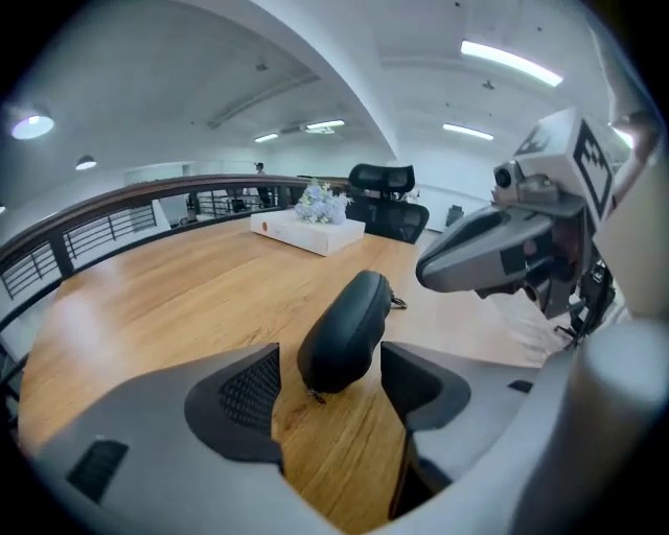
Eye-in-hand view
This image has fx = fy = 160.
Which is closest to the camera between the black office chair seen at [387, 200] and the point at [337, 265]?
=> point at [337, 265]
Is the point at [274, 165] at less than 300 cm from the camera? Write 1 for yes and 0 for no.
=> 0
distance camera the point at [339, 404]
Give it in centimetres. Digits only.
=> 11.4
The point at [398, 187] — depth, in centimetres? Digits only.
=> 68.4
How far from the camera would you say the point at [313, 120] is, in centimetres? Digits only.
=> 369.9
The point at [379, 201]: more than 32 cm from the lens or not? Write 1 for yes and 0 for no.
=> 1
